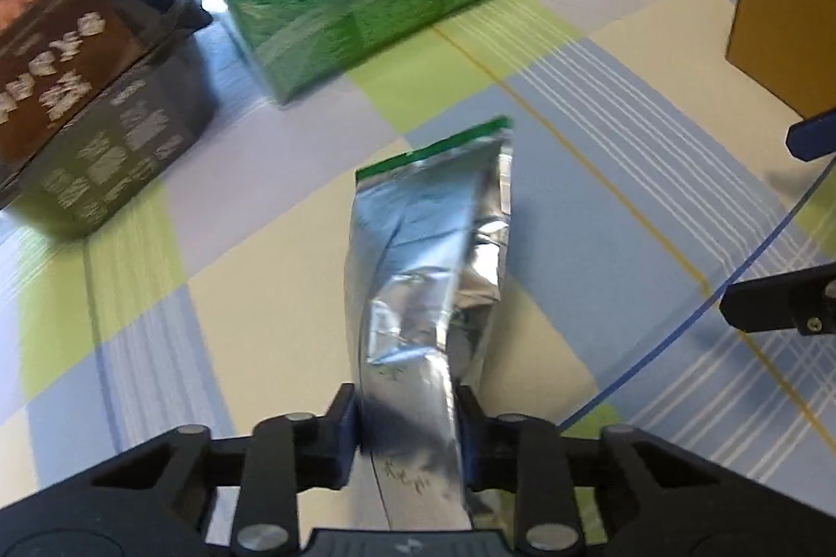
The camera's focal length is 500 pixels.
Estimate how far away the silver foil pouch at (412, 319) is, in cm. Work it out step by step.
True size ≈ 3.8 cm
Opposite edges: (347, 313), (488, 327)
Size in the image = sqrt((488 - 347)^2 + (327 - 313)^2) = 142 px
Depth = focal length * true size / size in the image = 500 * 3.8 / 142 = 13.4 cm
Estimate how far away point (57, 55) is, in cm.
19.2
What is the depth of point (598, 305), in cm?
20.3
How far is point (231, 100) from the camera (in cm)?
31.9
